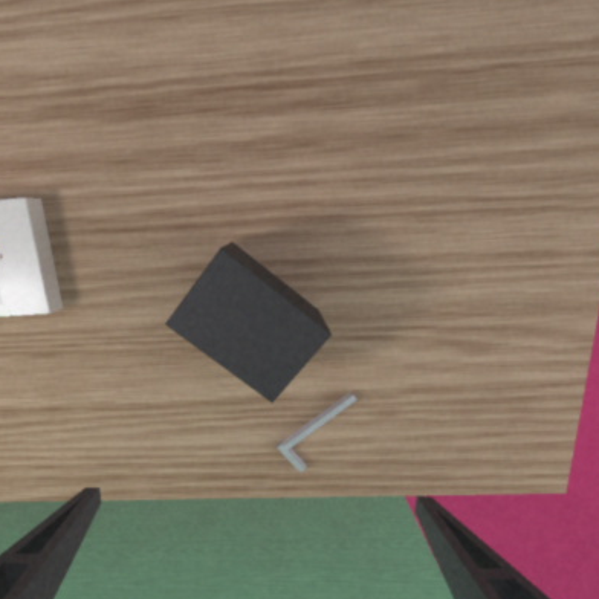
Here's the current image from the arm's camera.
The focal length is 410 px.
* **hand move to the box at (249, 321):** left 0.6 centimetres, then up 1.6 centimetres, then forward 14.8 centimetres
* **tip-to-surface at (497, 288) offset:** right 18.0 centimetres, then up 2.6 centimetres, then forward 21.9 centimetres
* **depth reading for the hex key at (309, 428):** 34.3 centimetres
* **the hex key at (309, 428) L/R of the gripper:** right
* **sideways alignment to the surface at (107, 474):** left 13.8 centimetres
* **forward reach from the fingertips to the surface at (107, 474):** 22.7 centimetres
